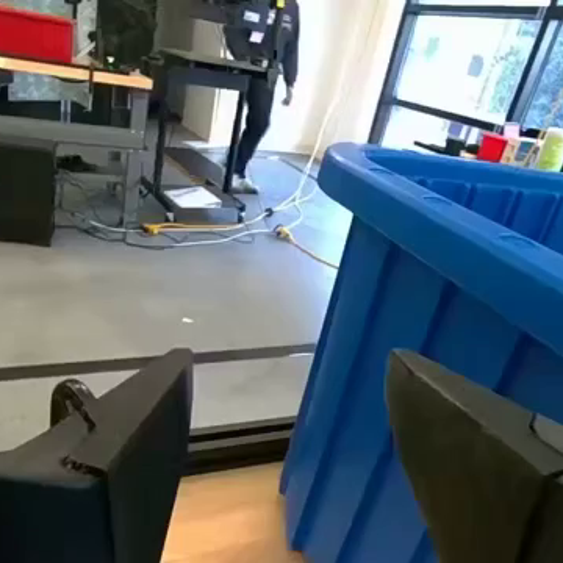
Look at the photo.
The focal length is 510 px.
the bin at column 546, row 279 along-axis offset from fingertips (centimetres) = 2.4
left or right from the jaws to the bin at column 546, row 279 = right
